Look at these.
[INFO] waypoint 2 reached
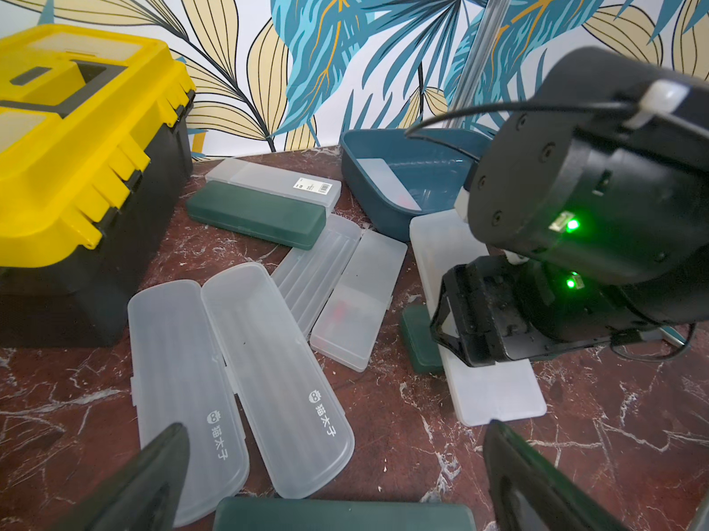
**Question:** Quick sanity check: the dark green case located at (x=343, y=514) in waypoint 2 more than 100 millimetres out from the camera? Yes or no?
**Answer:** yes

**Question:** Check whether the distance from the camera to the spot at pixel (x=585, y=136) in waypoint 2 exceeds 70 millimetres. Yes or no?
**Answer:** yes

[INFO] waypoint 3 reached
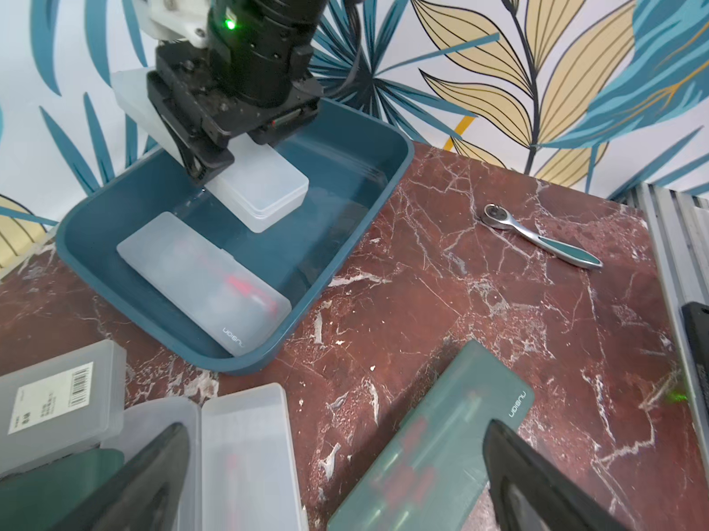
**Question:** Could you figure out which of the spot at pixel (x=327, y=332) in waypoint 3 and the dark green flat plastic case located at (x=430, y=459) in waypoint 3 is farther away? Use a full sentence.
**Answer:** Depth comparison of the spot at pixel (x=327, y=332) in waypoint 3 and the dark green flat plastic case located at (x=430, y=459) in waypoint 3: the farther is the spot at pixel (x=327, y=332) in waypoint 3.

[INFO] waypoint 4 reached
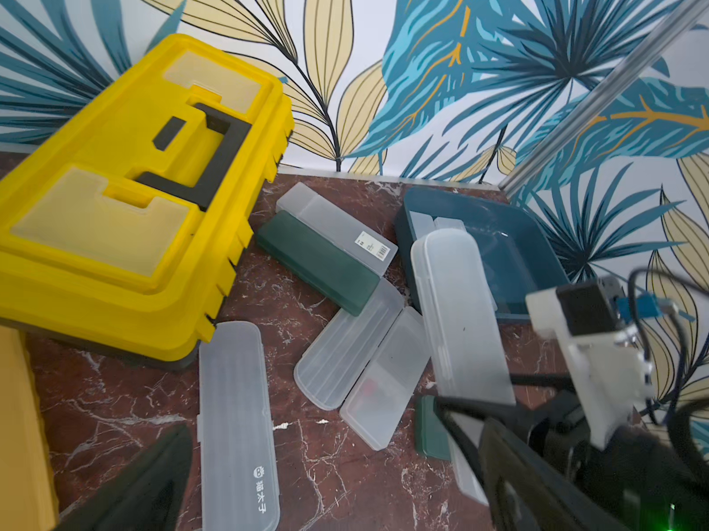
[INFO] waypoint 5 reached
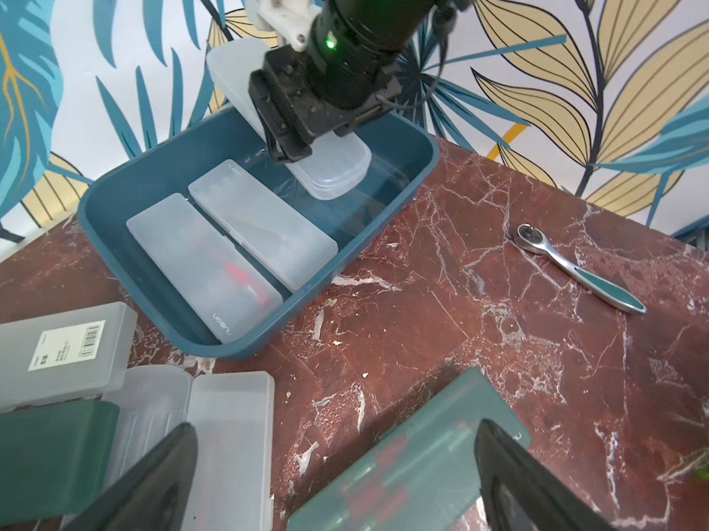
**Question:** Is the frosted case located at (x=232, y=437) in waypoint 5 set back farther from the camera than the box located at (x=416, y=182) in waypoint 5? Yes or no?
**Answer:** no

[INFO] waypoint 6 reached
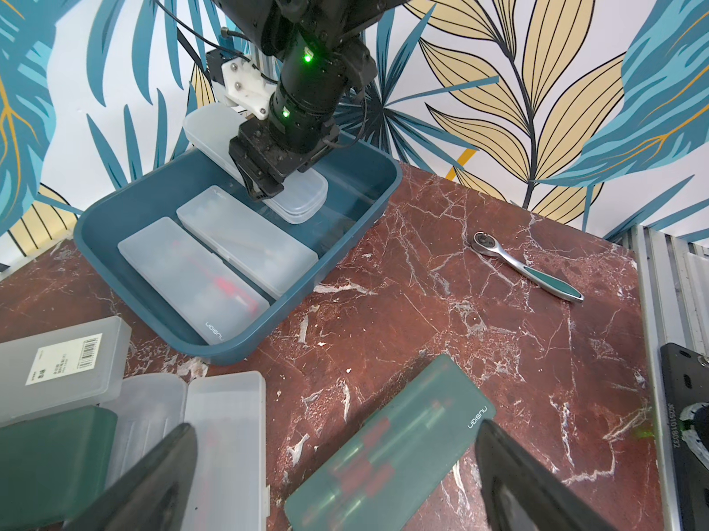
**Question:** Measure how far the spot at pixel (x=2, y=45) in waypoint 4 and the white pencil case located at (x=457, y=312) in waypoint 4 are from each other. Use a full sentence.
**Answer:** A string stretched from the spot at pixel (x=2, y=45) in waypoint 4 to the white pencil case located at (x=457, y=312) in waypoint 4 would measure 587 millimetres.

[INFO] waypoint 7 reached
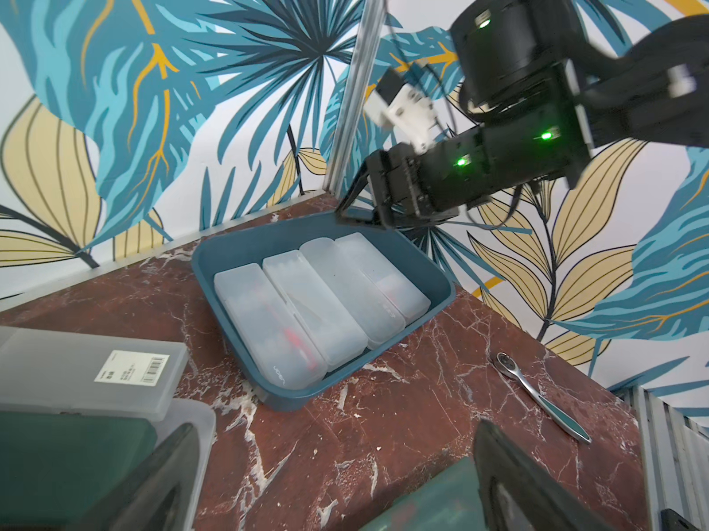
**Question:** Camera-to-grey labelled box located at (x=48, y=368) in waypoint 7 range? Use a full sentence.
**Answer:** The estimated depth of the grey labelled box located at (x=48, y=368) in waypoint 7 from the camera is 268 millimetres.

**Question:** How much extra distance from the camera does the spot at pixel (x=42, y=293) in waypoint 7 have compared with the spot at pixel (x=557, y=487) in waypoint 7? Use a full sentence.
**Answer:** The spot at pixel (x=42, y=293) in waypoint 7 sits deeper in the scene than the spot at pixel (x=557, y=487) in waypoint 7, by 287 millimetres.

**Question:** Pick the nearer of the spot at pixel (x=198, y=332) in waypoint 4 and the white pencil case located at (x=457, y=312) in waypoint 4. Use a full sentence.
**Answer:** Of the spot at pixel (x=198, y=332) in waypoint 4 and the white pencil case located at (x=457, y=312) in waypoint 4, the shallower in depth is the spot at pixel (x=198, y=332) in waypoint 4.

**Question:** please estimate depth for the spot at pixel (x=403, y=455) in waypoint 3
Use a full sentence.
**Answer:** The camera is separated from the spot at pixel (x=403, y=455) in waypoint 3 by 240 millimetres.

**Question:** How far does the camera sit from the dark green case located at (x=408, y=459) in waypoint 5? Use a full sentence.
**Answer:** Along the camera's viewing axis, the dark green case located at (x=408, y=459) in waypoint 5 is 241 millimetres out.

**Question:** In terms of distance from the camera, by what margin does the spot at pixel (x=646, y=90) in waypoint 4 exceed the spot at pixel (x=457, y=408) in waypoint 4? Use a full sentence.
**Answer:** Behind the spot at pixel (x=457, y=408) in waypoint 4, at a greater camera distance, sits the spot at pixel (x=646, y=90) in waypoint 4, by 402 millimetres.

